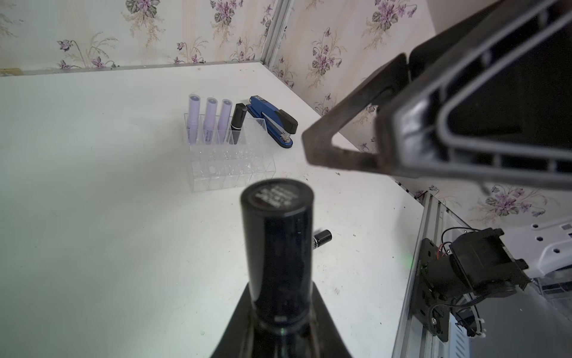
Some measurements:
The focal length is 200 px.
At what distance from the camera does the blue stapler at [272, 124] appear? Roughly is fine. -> Somewhere near 0.50m.
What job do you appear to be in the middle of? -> I seem to be placing small capped tubes into a clear rack on the table.
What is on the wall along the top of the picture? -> Floral wallpaper
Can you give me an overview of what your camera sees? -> I'm looking at a white table against a wall with purple flowers on it, with a clear rack holding a few lilac tubes and a black one, and a blue and black object behind it. A glossy black cylinder is close to me at my gripper, and another small dark item lies on the table. At the right there is some black and white machinery with cables beyond the table's edge.
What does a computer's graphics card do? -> It produces the images that are shown on the screen.
